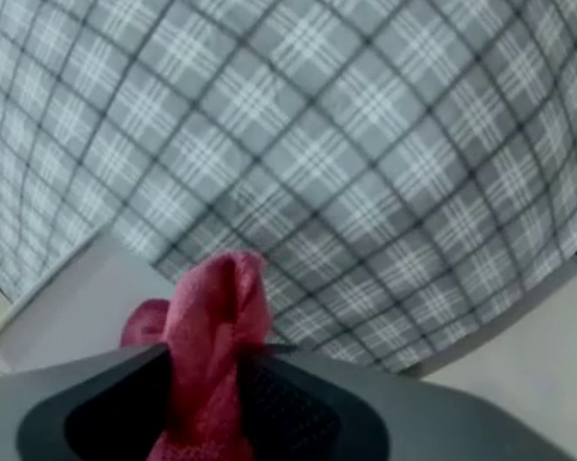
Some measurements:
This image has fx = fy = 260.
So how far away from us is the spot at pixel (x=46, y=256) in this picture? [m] Estimated at 0.328 m.
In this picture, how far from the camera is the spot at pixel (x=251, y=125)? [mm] About 228 mm from the camera.
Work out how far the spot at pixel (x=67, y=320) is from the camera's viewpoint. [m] Maybe 0.090 m.
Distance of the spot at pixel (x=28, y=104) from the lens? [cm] Looks like 19.4 cm.
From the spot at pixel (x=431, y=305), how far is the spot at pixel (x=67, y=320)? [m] ~0.377 m
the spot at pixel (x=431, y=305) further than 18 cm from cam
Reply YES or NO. YES
